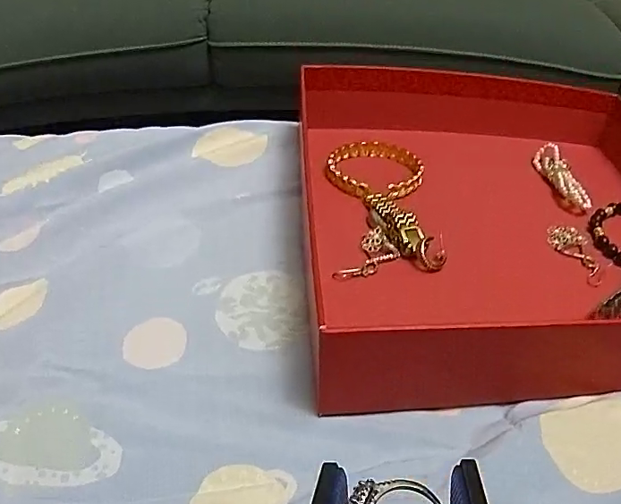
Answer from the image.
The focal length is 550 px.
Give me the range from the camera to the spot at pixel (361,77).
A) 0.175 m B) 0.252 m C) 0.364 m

C) 0.364 m

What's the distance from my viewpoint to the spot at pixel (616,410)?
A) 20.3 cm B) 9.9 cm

A) 20.3 cm

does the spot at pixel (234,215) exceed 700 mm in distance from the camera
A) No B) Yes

A) No

